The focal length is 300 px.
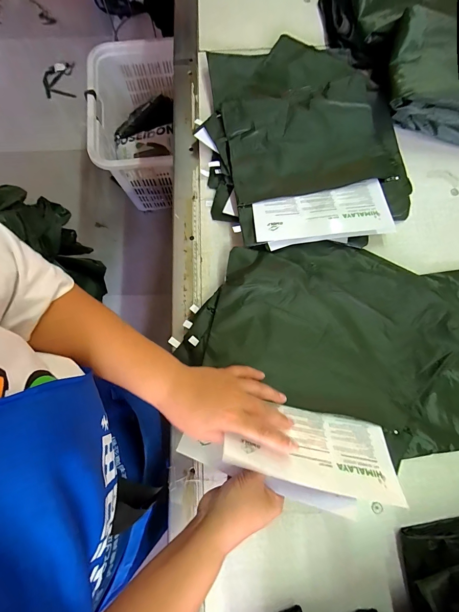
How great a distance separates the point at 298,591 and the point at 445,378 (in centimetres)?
36.2

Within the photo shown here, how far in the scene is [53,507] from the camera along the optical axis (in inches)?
6.73

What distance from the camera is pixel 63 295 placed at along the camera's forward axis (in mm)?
288

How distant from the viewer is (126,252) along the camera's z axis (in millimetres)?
1434

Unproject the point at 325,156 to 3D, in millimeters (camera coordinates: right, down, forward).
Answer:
(170, -264, 522)

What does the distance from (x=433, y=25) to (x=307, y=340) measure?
0.615m

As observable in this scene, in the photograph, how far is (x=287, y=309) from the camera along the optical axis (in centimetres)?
43.8

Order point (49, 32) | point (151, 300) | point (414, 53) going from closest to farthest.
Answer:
point (414, 53) → point (151, 300) → point (49, 32)

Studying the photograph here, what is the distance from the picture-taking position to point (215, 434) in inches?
12.69

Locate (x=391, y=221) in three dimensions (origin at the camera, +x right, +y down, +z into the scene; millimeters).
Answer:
(255, -133, 467)

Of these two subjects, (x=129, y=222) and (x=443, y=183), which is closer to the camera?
(x=443, y=183)

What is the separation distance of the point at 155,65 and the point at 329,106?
1174mm

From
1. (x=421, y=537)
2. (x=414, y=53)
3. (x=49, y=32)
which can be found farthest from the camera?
(x=49, y=32)

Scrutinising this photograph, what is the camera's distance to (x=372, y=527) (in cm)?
40.1

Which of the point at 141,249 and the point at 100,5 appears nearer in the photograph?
the point at 141,249

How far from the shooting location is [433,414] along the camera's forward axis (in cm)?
43.8

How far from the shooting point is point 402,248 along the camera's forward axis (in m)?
0.516

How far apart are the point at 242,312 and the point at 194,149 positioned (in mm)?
353

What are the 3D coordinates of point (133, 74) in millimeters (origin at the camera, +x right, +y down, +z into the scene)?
(-436, -1053, 1347)

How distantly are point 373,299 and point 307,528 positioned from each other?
33.9cm

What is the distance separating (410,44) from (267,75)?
0.841 feet

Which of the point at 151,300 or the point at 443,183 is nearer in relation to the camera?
the point at 443,183

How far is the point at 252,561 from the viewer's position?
15.83 inches
